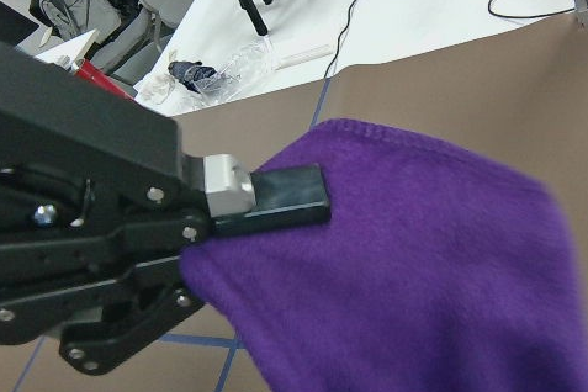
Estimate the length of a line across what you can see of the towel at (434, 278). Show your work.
Real size ≈ 13.8 cm
Opposite edges: (184, 278), (577, 278)
Apparent size = 577 - 184 = 393 px
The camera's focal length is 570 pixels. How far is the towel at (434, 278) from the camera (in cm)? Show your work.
Distance = focal length × real size / apparent size = 570 × 13.8 / 393 = 20.0 cm
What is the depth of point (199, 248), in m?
0.20
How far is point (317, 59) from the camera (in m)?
1.11
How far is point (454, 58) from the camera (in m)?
0.72
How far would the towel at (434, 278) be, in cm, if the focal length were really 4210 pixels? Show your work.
Distance = focal length × real size / apparent size = 4210 × 13.8 / 393 = 147.8 cm
